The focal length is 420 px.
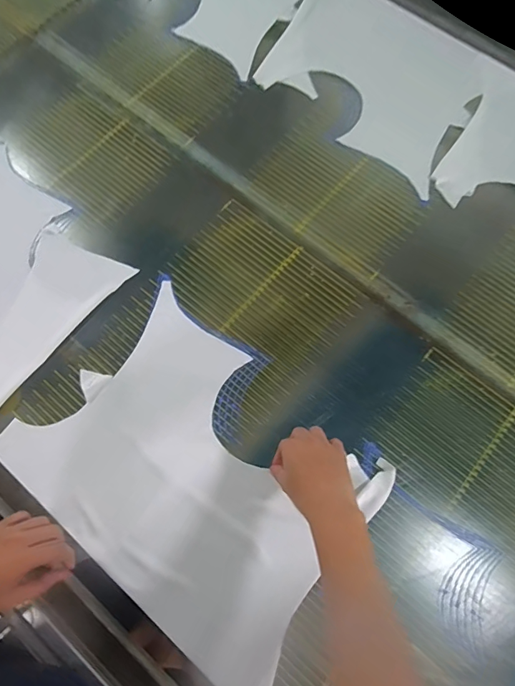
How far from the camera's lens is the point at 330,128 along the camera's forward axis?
2.593ft

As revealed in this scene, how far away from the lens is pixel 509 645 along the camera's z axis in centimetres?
51.9

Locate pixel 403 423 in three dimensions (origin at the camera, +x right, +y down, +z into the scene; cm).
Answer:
(20.5, 11.6, 60.8)

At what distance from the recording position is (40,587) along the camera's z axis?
43.6 cm

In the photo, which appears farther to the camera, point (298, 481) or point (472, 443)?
point (472, 443)

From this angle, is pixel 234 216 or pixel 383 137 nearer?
pixel 234 216

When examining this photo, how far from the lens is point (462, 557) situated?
21.70 inches

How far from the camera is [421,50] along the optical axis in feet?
2.855

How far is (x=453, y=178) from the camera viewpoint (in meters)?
0.759

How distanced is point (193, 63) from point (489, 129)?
21.67 inches

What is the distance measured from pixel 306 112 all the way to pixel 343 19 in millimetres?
233

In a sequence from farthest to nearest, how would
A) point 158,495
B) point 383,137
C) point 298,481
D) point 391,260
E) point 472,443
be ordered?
point 383,137 → point 391,260 → point 472,443 → point 158,495 → point 298,481

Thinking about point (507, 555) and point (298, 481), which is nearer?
point (298, 481)

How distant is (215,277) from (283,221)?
152 mm

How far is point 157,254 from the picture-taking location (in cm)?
67.7

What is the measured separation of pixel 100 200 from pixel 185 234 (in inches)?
6.30

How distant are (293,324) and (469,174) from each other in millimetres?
411

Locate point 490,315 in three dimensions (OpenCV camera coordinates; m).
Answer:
(0.356, -0.039, 0.683)

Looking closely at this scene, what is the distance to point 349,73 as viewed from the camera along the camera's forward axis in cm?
83.7

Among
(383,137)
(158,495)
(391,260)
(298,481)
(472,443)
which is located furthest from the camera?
(383,137)

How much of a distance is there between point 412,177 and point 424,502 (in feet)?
1.747

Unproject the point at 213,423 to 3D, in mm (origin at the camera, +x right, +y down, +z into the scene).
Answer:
(-63, 115, 585)

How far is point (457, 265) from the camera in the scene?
0.722 meters
